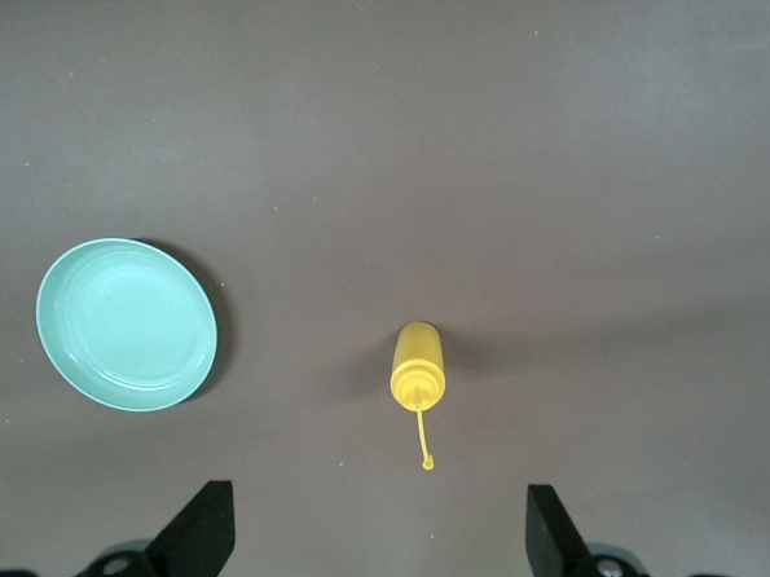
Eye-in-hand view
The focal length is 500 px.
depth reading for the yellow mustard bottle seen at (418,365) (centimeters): 43.9
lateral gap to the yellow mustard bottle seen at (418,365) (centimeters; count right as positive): 1.4
